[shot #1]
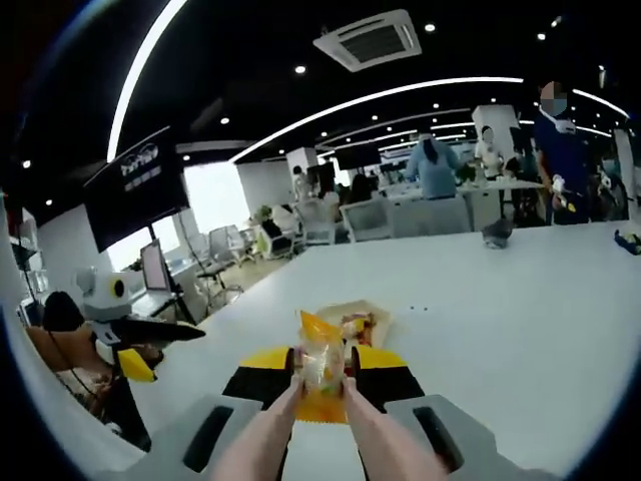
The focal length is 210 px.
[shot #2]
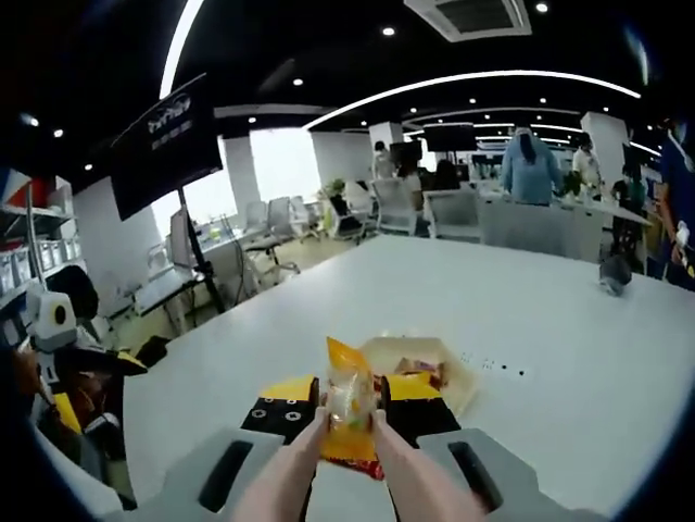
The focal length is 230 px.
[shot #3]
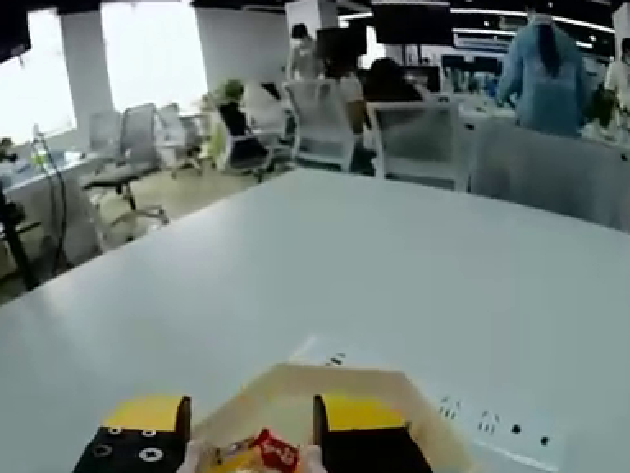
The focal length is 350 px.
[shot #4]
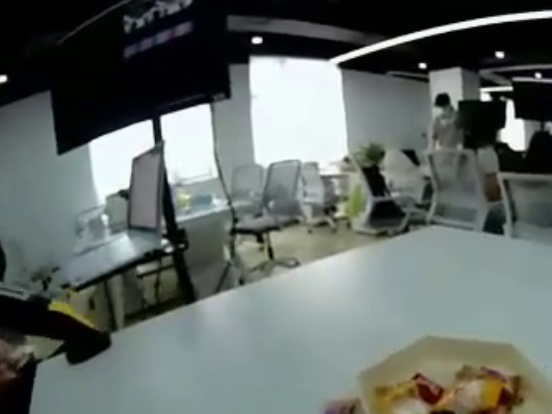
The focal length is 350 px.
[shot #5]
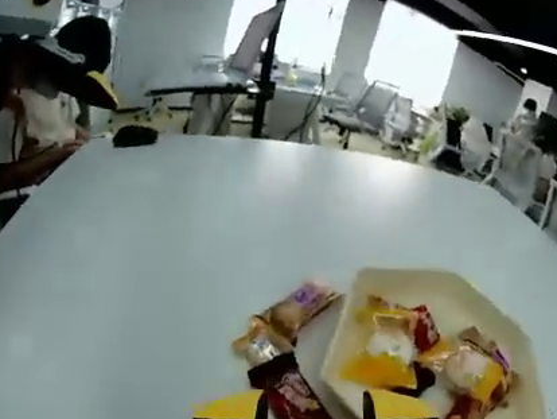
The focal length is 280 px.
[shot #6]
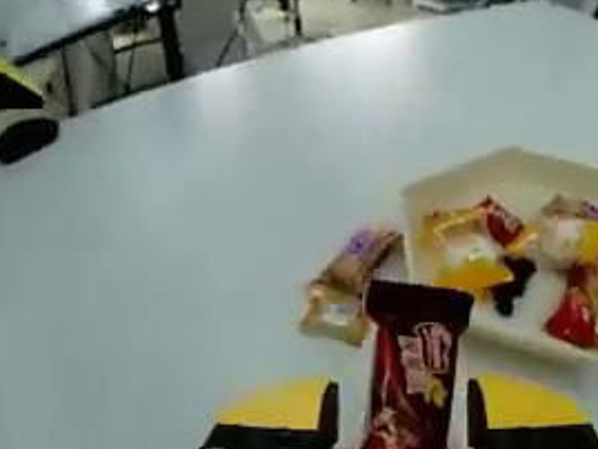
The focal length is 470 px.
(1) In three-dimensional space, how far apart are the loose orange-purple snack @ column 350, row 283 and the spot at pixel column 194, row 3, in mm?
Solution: 2086
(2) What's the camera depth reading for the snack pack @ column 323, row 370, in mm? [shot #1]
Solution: 98
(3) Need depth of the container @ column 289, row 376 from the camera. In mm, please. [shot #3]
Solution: 290
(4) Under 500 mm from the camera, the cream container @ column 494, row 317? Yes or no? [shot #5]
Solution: yes
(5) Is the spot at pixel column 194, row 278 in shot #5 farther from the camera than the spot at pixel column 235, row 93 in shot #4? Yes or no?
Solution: no
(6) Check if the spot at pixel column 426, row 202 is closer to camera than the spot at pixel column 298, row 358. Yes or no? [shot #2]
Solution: no
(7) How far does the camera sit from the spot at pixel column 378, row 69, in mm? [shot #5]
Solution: 4349
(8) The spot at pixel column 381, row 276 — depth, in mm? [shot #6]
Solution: 315
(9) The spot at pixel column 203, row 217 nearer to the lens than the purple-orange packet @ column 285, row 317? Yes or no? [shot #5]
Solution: no
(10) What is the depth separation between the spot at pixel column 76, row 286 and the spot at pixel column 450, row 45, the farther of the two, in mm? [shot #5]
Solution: 3903
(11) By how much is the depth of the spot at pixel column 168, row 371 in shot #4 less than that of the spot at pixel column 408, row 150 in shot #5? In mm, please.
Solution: 3591
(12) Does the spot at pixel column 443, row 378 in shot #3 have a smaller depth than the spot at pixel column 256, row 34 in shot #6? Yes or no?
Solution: yes
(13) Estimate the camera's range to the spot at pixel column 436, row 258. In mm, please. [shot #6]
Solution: 300
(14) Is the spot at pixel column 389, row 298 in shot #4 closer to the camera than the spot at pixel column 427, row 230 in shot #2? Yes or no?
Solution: yes
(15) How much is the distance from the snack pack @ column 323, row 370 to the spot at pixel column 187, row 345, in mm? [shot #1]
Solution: 666
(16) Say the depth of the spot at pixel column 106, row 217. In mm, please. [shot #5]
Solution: 296
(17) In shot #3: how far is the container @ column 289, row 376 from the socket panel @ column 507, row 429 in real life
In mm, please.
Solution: 212
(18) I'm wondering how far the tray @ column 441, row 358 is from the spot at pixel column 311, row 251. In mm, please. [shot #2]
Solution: 3542
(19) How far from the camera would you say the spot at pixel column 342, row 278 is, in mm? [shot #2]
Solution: 723
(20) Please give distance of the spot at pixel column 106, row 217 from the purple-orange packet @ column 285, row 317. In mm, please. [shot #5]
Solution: 244
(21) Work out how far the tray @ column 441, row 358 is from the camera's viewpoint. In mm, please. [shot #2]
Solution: 321
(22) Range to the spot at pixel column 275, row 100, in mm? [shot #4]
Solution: 5351
